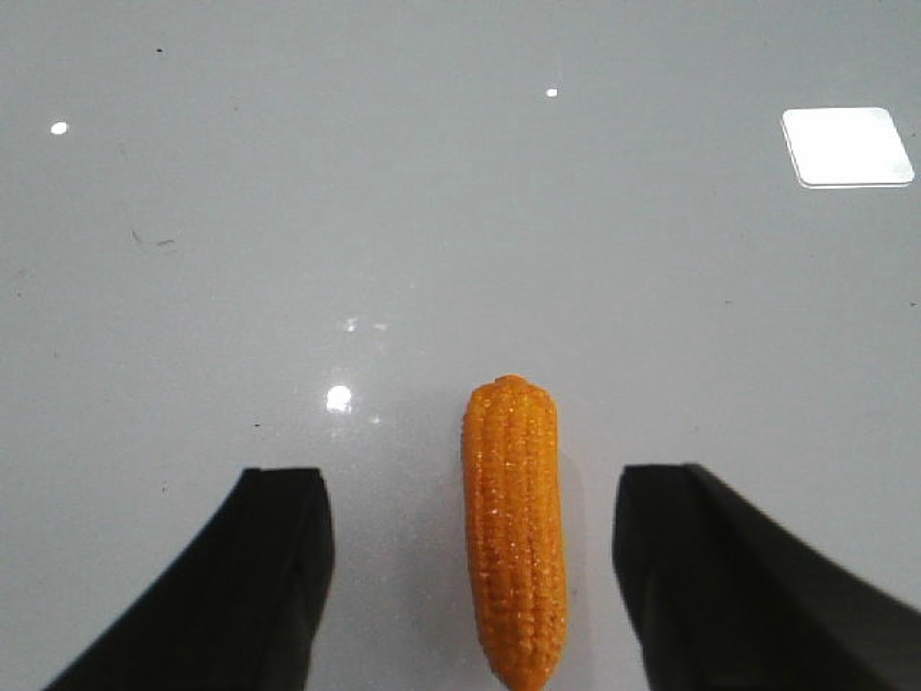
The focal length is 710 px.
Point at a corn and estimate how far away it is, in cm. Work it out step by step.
Position in the image: (514, 526)
Edges: (467, 536), (563, 530)
Apparent span = √((563 − 467)² + (536 − 530)²) = 96 px
True span ≈ 4.1 cm
Depth = focal length × true span ÷ apparent span = 710 × 4.1 ÷ 96 = 30.3 cm
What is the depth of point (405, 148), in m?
0.507
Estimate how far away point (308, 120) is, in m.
0.533
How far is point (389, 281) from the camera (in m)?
0.436
